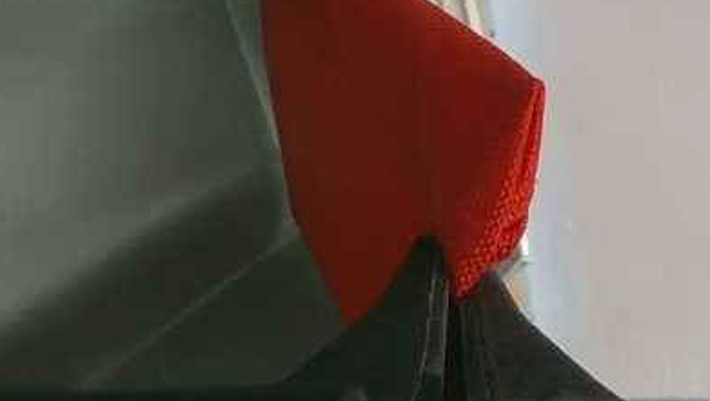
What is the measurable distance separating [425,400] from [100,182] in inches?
9.19

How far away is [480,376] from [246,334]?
0.858 feet

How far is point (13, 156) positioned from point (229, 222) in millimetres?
90

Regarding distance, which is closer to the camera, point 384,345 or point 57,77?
point 384,345

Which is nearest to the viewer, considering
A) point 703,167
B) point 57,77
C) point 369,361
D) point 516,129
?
point 369,361

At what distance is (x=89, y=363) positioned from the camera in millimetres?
297

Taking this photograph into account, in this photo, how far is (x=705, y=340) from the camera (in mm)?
463

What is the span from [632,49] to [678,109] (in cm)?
4.3

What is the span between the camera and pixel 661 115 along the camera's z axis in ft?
1.41

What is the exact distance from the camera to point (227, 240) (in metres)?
0.33

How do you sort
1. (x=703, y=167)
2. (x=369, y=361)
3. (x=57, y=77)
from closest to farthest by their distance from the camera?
(x=369, y=361), (x=57, y=77), (x=703, y=167)

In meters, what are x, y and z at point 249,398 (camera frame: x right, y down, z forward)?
(-0.005, 0.009, 0.036)

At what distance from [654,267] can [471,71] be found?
1.258ft

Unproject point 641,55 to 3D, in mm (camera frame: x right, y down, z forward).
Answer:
(163, -82, 425)

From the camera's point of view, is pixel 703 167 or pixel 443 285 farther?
pixel 703 167

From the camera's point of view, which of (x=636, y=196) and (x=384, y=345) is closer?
(x=384, y=345)

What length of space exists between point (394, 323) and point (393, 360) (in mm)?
13

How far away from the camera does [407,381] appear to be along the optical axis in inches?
3.38

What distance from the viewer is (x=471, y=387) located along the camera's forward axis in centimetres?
8.5

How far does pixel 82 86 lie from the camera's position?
28.4 centimetres

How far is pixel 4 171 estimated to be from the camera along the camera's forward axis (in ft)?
0.88

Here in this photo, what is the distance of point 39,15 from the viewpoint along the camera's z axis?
270mm

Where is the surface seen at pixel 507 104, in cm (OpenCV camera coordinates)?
(2.4, -1.5, 12.1)
